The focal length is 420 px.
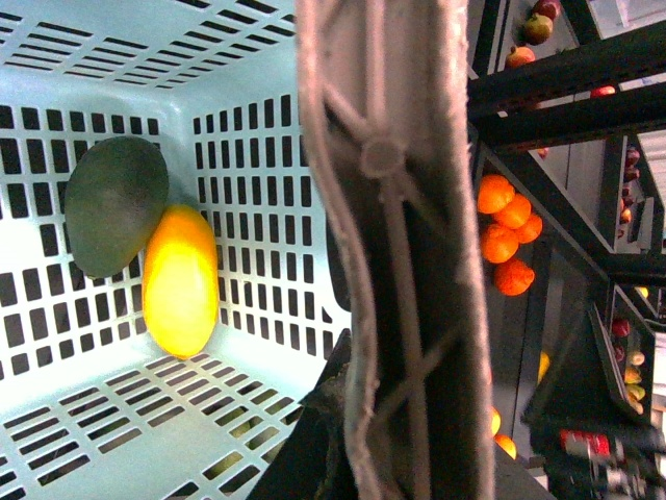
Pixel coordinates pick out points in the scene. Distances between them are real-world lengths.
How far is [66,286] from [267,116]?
0.589ft

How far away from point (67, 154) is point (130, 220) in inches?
2.51

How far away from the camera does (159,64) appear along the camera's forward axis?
24.5 centimetres

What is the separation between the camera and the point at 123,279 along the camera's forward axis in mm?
308

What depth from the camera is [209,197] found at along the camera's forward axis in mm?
329

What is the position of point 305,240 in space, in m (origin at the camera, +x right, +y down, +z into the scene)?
(-0.019, -0.011, 0.286)

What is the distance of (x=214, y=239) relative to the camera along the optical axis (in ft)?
1.114

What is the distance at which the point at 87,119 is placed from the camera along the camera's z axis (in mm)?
273

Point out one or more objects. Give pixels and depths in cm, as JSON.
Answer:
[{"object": "dark avocado", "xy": [112, 202], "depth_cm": 24.9}]

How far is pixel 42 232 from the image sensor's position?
26.5cm

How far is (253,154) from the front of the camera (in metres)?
0.298

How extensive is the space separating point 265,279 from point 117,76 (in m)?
0.166

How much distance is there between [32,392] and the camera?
270 mm

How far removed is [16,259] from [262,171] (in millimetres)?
166

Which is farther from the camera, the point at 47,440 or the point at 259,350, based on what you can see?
the point at 259,350

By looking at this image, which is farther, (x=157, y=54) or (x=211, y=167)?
(x=211, y=167)

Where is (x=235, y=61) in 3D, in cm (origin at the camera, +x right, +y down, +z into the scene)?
(-6.0, -11.9, 25.4)

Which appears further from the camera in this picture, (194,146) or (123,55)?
(194,146)
